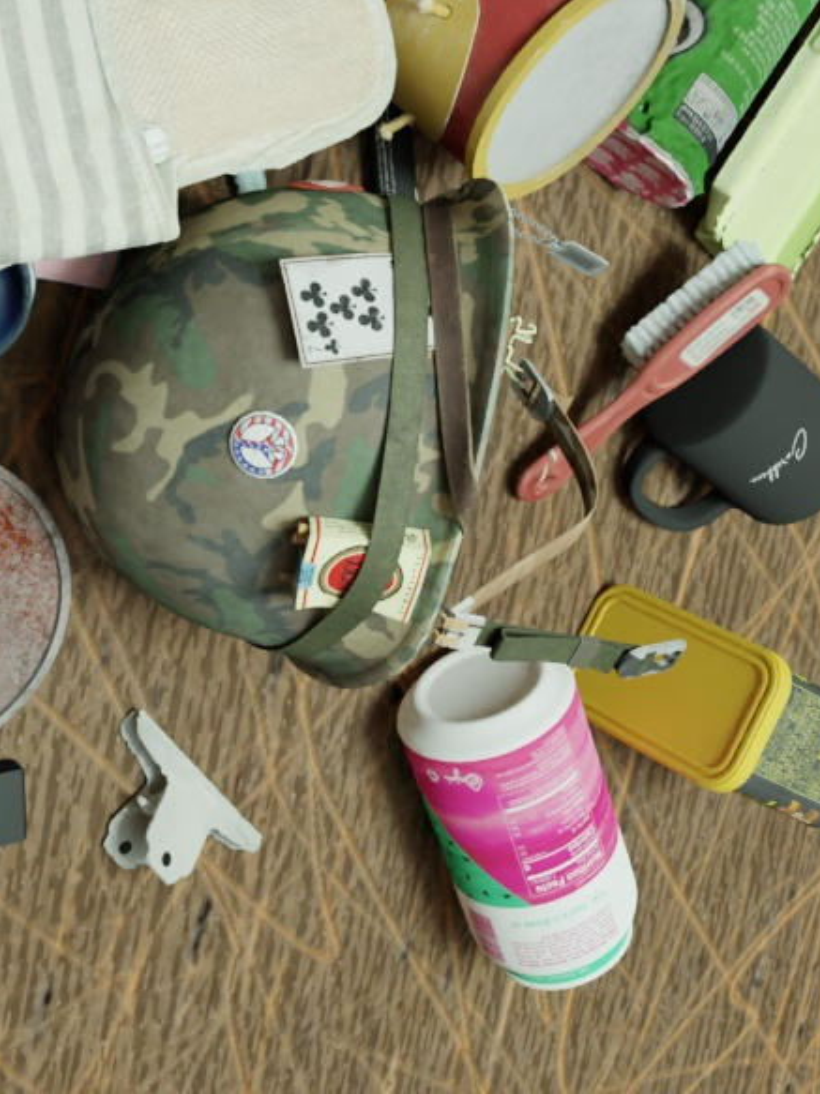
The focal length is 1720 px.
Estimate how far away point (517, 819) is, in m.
0.812
